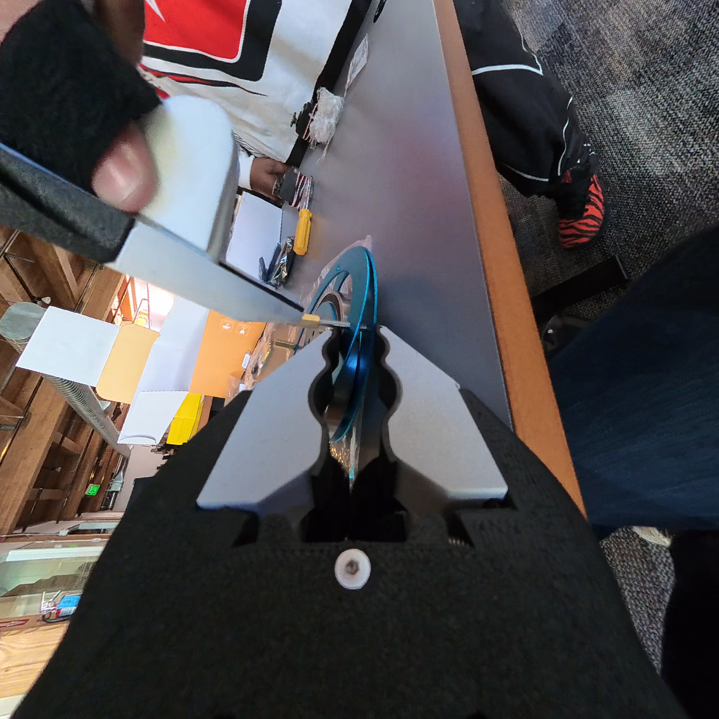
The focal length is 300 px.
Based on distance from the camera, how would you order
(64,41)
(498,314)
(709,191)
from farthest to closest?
(709,191)
(498,314)
(64,41)

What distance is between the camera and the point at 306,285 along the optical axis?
13.64 inches

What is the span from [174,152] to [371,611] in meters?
0.125

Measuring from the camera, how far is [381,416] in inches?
6.28

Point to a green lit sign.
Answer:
(92, 490)

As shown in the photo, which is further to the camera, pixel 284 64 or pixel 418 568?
pixel 284 64

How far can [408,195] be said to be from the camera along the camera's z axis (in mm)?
194

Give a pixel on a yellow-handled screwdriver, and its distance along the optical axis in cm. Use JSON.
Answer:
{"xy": [302, 231], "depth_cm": 38.9}

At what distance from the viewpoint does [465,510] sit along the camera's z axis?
0.063 meters

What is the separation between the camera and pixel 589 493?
0.231 meters

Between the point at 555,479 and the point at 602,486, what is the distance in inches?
8.59

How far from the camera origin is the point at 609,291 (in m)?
0.781

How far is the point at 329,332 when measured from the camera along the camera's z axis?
12.8cm

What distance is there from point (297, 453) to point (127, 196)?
87 millimetres

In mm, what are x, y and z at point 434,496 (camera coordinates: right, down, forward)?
(16, 30, 66)

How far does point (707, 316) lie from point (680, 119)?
946 mm

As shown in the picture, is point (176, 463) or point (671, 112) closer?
point (176, 463)

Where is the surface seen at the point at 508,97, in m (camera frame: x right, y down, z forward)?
(0.278, -0.489, 0.564)

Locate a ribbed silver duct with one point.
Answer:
[78, 393]

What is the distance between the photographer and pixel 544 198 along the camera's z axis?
0.977 m
